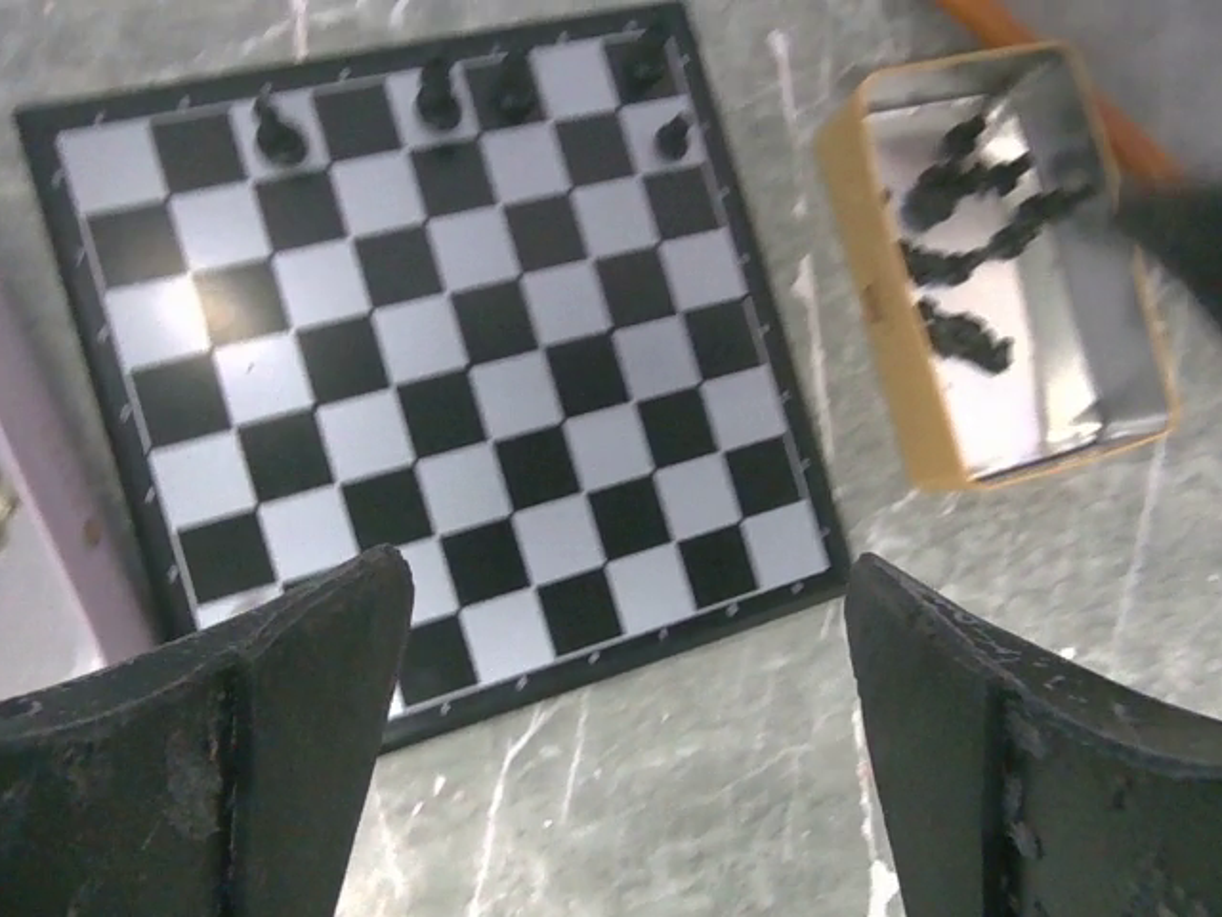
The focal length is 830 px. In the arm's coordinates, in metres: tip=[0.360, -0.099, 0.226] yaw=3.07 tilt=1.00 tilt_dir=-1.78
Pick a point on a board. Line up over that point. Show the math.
Board: at (432, 333)
Going straight down, the gripper lands at: (542, 552)
Error right in the image ≈ -0.049 m
Error up in the image ≈ 0.091 m
Image right, in the arm's axes = (cos(yaw), sin(yaw)) = (cos(3.07), sin(3.07)) = (-0.997, 0.072)
Image up, in the arm's axes = (-sin(yaw), cos(yaw)) = (-0.072, -0.997)
Move = error right × image right + error up × image up = -0.049 × (-0.997, 0.072) + 0.091 × (-0.072, -0.997) = (0.042, -0.094) m
New position = tip + move = (0.360, -0.099) + (0.042, -0.094) = (0.402, -0.193) m
Distance to move = √(0.042² + (-0.094)²) = 0.103 m
Lined up before the move (within 0.02 m)? 0.103 ≥ 0.02, so no
